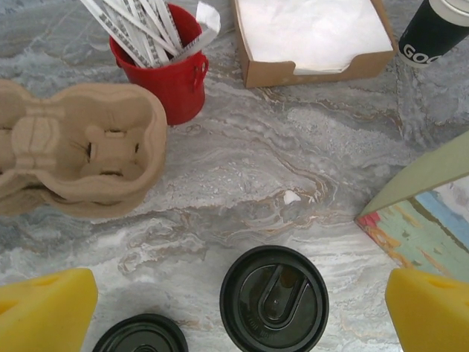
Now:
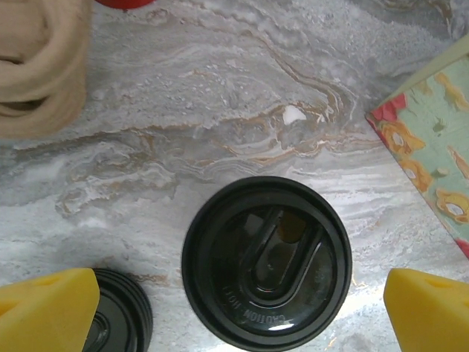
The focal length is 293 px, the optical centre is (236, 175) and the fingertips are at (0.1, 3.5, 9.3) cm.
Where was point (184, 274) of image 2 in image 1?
[222, 308]
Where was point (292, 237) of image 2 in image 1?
[289, 284]
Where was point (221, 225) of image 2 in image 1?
[245, 276]
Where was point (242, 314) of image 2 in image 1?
[259, 333]
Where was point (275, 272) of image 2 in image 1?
[279, 306]
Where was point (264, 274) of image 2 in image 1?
[272, 308]
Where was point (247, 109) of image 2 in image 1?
[257, 193]
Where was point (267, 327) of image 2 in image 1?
[275, 342]
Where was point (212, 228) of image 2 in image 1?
[240, 279]
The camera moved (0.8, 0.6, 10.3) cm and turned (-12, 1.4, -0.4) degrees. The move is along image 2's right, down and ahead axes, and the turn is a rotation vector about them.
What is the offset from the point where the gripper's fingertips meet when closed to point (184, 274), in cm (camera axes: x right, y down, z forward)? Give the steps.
Match in image 1: (222, 308)
Lens distortion: small
With the camera's turn undone = (222, 308) rotated by (12, -1.4, 0.4) degrees = (215, 240)
Shift in y = 240 - 274 = -34 px
Pixels from centre = 240 - 175 = 65 px
Depth = (focal length × move down - pixels from centre × move ahead) / shift = (293 × 0.6 - 65 × 10.3) / (-34) = (175.8 - 669.5) / (-34) = -493.7 / (-34) = 14.5 cm
Right of the camera = (x - centre x) × depth / focal length = (184 - 236) × 14.5 / 293 = -2.6 cm
Down from the camera = (y - centre y) × depth / focal length = (274 - 175) × 14.5 / 293 = 4.9 cm
From the fingertips = (right, down, depth) - fingertips = (-2.6, 4.9, 14.5) - (0.1, 3.5, 9.3) = (-2.7, 1.4, 5.2) cm
Would the fingertips close on that exact spot? no
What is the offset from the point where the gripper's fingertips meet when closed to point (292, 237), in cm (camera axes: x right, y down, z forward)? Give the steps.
Match in image 1: (289, 284)
Lens distortion: small
With the camera's turn undone = (289, 284) rotated by (12, -1.4, 0.4) degrees = (279, 218)
Shift in y = 218 - 237 = -19 px
Pixels from centre = 218 - 175 = 43 px
Depth = (focal length × move down - pixels from centre × move ahead) / shift = (293 × 0.6 - 43 × 10.3) / (-19) = (175.8 - 442.9) / (-19) = -267.1 / (-19) = 14.1 cm
Right of the camera = (x - centre x) × depth / focal length = (292 - 236) × 14.1 / 293 = 2.7 cm
Down from the camera = (y - centre y) × depth / focal length = (237 - 175) × 14.1 / 293 = 3.0 cm
From the fingertips = (right, down, depth) - fingertips = (2.7, 3.0, 14.1) - (0.1, 3.5, 9.3) = (2.6, -0.5, 4.8) cm
Would the fingertips close on that exact spot? no
